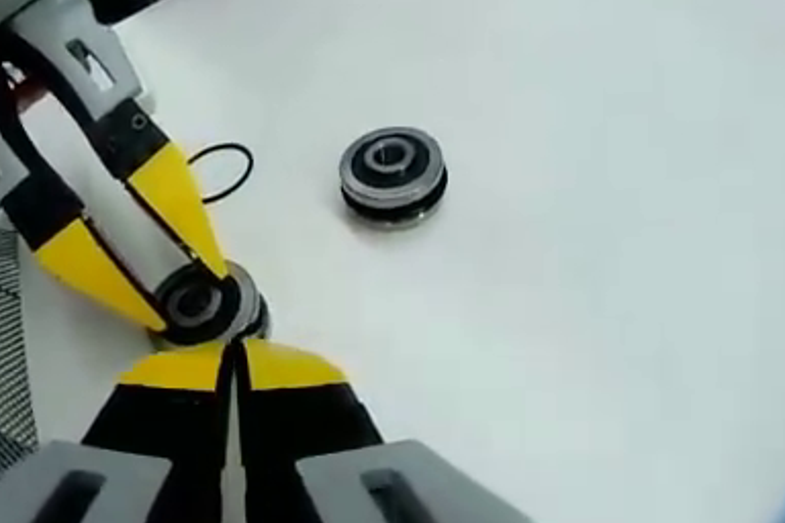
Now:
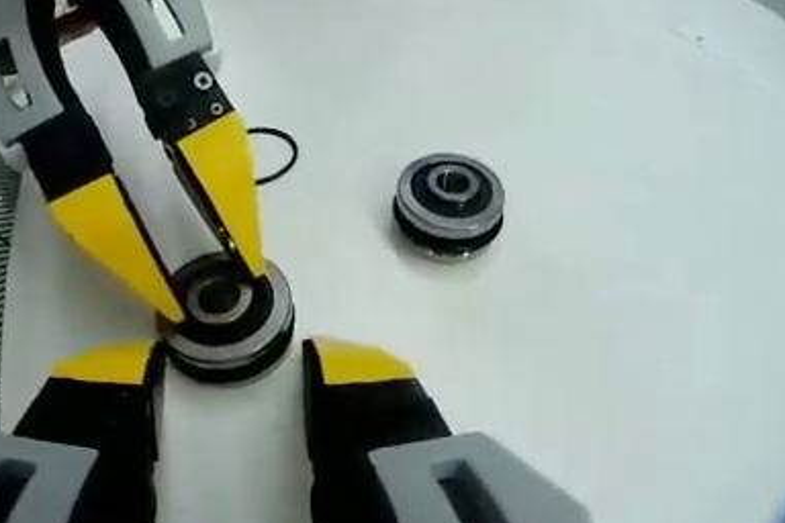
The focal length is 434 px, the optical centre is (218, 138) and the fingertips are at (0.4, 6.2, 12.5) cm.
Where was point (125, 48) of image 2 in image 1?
[71, 106]
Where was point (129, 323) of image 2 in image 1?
[132, 340]
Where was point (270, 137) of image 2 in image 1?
[227, 152]
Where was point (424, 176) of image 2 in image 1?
[362, 156]
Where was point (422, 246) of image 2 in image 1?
[371, 218]
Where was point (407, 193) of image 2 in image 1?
[349, 175]
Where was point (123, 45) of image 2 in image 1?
[70, 104]
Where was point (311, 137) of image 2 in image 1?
[258, 141]
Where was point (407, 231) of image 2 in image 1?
[356, 208]
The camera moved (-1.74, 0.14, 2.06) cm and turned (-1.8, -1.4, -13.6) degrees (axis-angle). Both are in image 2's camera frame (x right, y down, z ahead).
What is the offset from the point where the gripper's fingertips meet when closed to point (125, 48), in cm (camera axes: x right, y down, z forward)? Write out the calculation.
In image 1: (71, 106)
Lens distortion: too large to triangulate
Estimated depth ≈ 13.3 cm
Right of the camera ≈ -2.9 cm
Down from the camera ≈ -2.9 cm
Offset = (right, down, depth) - fingertips = (-2.9, -2.9, 13.3) - (0.4, 6.2, 12.5) = (-3.3, -9.1, 0.8) cm
Between the fingers? no
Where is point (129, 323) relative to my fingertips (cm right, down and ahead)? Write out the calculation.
In image 1: (132, 340)
Lens distortion: too large to triangulate
Estimated depth ≈ 13.8 cm
Right of the camera ≈ -3.1 cm
Down from the camera ≈ 6.4 cm
Offset = (right, down, depth) - fingertips = (-3.1, 6.4, 13.8) - (0.4, 6.2, 12.5) = (-3.5, 0.2, 1.3) cm
Between the fingers? maybe
